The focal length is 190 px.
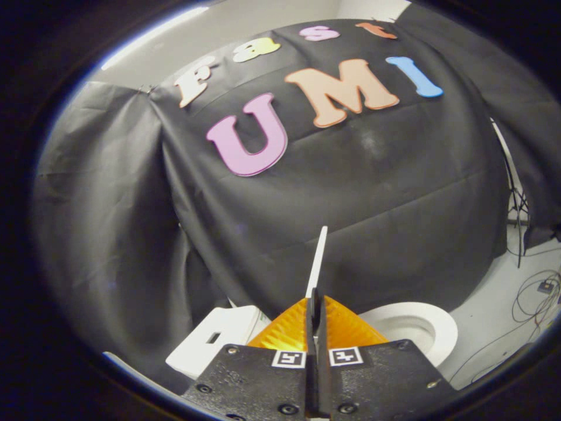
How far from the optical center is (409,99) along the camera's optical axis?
0.440 metres

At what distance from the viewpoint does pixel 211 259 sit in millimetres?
622

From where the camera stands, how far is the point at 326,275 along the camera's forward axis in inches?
22.04

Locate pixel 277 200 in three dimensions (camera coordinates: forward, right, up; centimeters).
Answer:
(58.8, -1.1, 3.6)

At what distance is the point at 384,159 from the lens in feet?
1.613

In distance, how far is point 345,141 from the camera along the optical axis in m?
0.521

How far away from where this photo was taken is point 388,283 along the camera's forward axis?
19.89 inches

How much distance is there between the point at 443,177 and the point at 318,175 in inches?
16.64

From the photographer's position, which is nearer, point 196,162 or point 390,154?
point 390,154

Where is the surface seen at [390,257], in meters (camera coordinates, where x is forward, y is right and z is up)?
(0.501, 0.337, -0.172)

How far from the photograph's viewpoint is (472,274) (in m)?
0.403

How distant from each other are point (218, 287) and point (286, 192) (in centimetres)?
46.0

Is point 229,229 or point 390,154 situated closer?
point 390,154

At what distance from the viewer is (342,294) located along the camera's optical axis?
0.550m

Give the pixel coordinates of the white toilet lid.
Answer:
(318, 257)

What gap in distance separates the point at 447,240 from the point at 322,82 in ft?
2.592

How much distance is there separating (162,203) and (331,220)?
0.614 metres

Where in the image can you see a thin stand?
(513, 195)

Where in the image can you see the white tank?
(214, 345)

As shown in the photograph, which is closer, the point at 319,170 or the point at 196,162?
the point at 319,170
